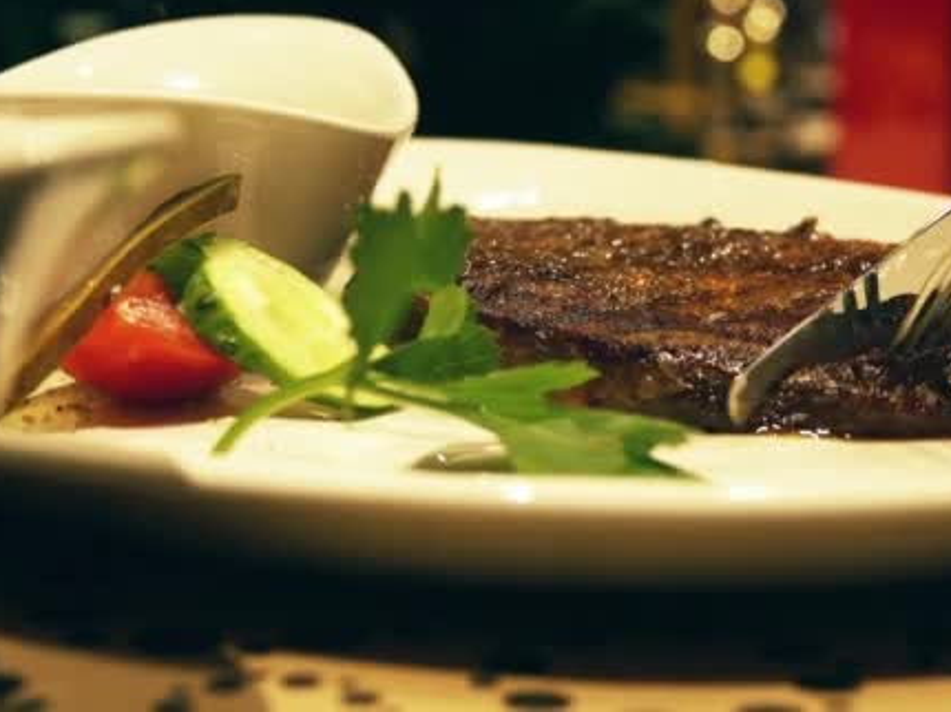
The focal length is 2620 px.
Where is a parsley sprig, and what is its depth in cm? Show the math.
Location: (463, 359)
Edges: (348, 284), (680, 474)
Span in pixels = √((680 - 348)² + (474 - 284)²) = 383 px
Actual span ≈ 7.1 cm
Depth = focal length × actual span / span in pixels = 2620 × 7.1 / 383 = 48.6 cm
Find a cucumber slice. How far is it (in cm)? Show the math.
Location: (264, 315)
Edges: (182, 255), (390, 403)
Span in pixels = √((390 - 182)² + (403 - 255)²) = 255 px
Actual span ≈ 5.4 cm
Depth = focal length × actual span / span in pixels = 2620 × 5.4 / 255 = 55.5 cm
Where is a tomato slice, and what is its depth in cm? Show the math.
Location: (147, 350)
Edges: (87, 332), (237, 374)
Span in pixels = √((237 - 87)² + (374 - 332)²) = 156 px
Actual span ≈ 3.3 cm
Depth = focal length × actual span / span in pixels = 2620 × 3.3 / 156 = 55.4 cm
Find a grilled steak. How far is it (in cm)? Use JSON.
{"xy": [733, 317], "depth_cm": 58.1}
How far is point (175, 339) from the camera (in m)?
0.548
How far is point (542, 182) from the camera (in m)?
0.794
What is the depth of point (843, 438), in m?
0.555
